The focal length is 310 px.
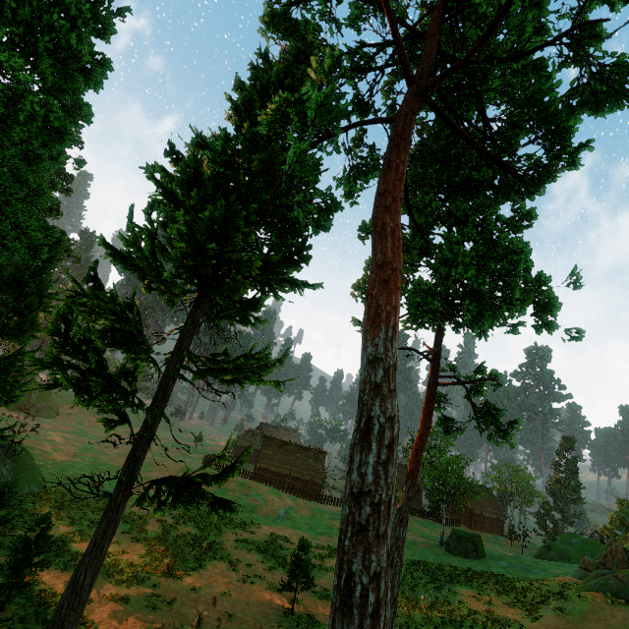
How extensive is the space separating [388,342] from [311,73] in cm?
990

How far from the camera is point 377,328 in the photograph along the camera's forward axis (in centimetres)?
701

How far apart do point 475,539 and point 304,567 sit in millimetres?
26061

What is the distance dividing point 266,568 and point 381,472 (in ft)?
77.6

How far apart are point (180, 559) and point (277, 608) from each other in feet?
26.1

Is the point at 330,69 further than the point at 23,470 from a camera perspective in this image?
No

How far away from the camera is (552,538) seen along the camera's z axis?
58.7 metres

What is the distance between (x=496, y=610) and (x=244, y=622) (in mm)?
16633

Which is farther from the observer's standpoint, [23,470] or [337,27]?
[23,470]

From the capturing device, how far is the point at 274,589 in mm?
20047

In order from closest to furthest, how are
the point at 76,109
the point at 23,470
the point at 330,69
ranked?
the point at 330,69, the point at 76,109, the point at 23,470

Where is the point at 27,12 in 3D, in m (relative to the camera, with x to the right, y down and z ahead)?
(-9.35, -9.83, 10.23)

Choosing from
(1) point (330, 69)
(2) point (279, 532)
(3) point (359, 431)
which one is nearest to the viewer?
(3) point (359, 431)

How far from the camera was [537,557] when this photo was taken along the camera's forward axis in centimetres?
3916

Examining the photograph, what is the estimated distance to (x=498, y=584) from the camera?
25.1 metres

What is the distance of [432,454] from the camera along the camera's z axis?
4100 cm

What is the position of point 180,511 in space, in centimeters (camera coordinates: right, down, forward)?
(-1292, 1898, 3030)

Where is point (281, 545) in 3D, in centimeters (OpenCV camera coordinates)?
(-295, 2072, 2816)

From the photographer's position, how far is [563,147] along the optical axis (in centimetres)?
1283

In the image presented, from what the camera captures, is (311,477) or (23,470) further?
(311,477)

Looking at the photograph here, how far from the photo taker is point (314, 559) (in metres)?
26.6

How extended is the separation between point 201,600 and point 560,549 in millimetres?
43021

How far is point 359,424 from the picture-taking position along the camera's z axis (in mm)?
6230
